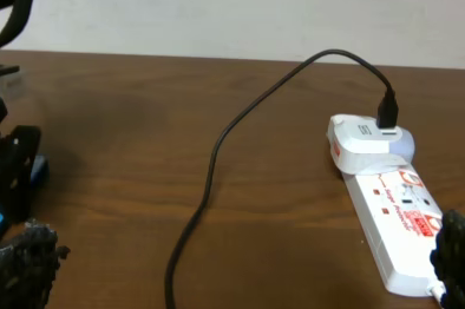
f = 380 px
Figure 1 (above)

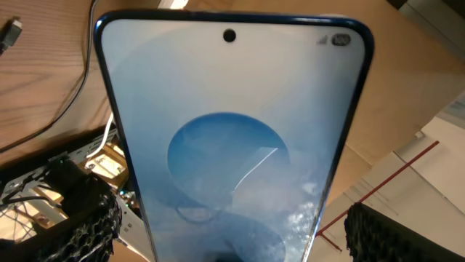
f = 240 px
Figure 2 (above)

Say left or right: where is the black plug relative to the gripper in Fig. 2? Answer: left
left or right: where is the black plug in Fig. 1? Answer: right
